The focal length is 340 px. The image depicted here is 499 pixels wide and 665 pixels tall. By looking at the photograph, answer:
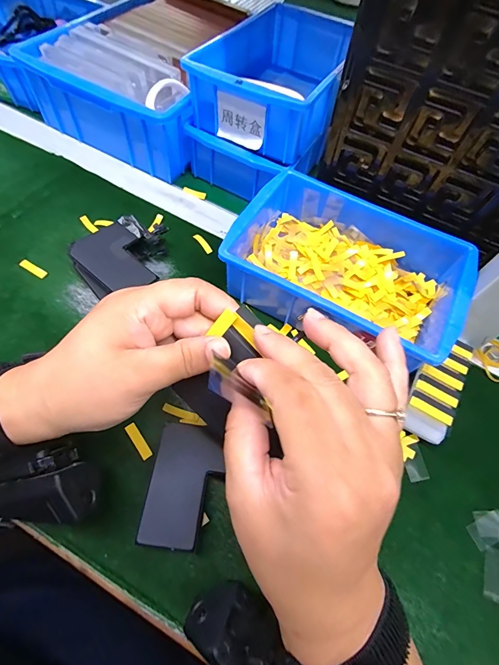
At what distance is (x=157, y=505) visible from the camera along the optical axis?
221 millimetres

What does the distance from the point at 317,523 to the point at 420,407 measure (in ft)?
0.60

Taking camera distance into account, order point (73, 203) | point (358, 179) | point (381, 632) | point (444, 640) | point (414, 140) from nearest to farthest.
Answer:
point (381, 632) < point (444, 640) < point (414, 140) < point (358, 179) < point (73, 203)

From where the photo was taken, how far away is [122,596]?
21.5 cm

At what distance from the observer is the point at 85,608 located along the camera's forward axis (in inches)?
11.85

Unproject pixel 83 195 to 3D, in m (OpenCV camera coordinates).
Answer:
(-0.186, -0.154, 0.382)

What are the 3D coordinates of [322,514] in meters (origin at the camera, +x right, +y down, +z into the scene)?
(0.025, 0.063, 0.118)

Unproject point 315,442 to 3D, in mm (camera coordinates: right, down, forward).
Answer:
(24, 39, 122)

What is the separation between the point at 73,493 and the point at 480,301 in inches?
12.29

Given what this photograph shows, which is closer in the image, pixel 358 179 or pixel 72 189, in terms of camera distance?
pixel 358 179

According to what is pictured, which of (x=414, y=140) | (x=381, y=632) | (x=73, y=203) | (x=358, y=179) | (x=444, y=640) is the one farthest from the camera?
(x=73, y=203)

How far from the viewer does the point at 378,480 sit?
0.12 metres

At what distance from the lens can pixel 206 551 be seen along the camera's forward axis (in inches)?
9.04

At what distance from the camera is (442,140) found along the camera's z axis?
263 millimetres

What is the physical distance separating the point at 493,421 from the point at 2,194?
1.764 ft

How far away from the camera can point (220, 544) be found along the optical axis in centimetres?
23.2

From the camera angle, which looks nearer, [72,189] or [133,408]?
[133,408]

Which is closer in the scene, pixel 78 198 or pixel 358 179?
pixel 358 179

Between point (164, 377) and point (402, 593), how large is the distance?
0.22 m

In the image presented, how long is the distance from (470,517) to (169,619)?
0.736 feet

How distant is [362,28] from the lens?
223mm

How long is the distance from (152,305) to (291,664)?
0.17 metres

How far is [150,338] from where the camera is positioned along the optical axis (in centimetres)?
17.6
